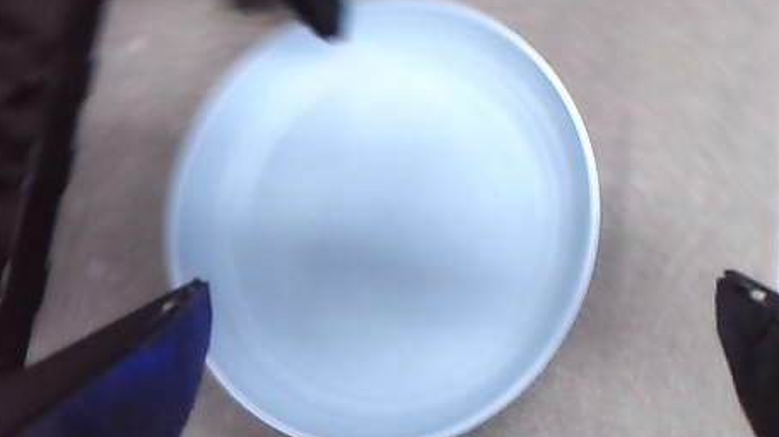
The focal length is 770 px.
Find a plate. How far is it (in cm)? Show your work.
Position in the image: (386, 198)
Opposite edges: (295, 23), (477, 422)
Size in the image = sqrt((477 - 295)^2 + (422 - 23)^2) = 439 px
True size: about 20.2 cm
Distance = focal length * true size / size in the image = 770 * 20.2 / 439 = 35.4 cm
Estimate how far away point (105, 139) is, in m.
0.431
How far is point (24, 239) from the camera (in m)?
0.413
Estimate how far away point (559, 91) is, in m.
0.332
